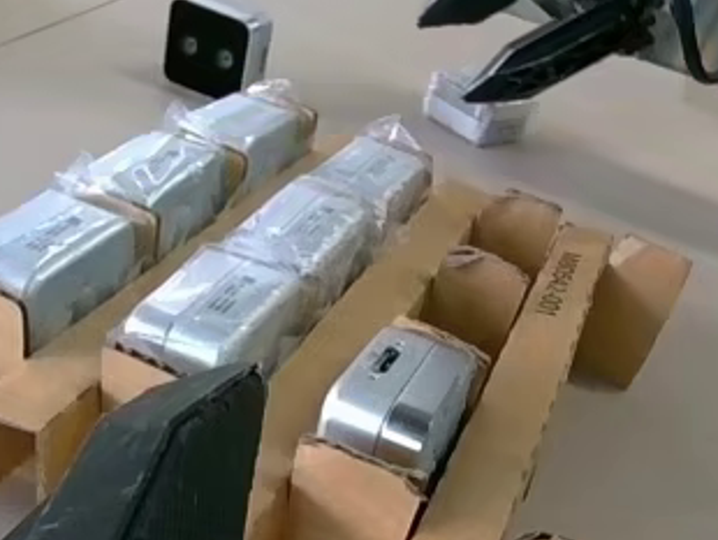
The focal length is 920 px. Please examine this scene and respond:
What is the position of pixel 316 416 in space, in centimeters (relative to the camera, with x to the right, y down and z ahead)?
(-0.9, 3.3, 20.2)

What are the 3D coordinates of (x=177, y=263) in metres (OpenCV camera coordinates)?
(-0.048, -0.001, 0.249)

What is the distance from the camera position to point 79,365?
20.3cm

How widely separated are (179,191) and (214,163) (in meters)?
0.02

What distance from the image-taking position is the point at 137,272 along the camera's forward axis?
24.1 cm

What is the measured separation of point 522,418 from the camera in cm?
21.2

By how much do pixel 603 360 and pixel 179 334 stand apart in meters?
0.16

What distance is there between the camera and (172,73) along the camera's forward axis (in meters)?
0.42

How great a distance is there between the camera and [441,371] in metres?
0.20

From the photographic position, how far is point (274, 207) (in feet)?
0.83

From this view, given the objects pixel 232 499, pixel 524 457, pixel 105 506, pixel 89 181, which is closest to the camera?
pixel 105 506

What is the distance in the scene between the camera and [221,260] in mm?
225

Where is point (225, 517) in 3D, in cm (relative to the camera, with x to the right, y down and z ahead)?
(-1.3, 2.4, 8.8)

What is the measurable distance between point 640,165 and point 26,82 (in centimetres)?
29.7

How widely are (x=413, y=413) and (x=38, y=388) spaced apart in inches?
3.06

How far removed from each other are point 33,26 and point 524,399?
32.4 cm

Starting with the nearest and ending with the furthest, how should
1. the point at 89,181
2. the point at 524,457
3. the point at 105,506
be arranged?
the point at 105,506, the point at 524,457, the point at 89,181

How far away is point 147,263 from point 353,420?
0.283 ft

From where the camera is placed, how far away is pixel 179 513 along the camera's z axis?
7.6 centimetres

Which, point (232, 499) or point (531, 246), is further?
point (531, 246)

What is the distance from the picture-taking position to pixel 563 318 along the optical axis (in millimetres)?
253

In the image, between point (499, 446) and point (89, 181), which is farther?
point (89, 181)

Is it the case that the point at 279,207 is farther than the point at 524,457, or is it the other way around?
the point at 279,207
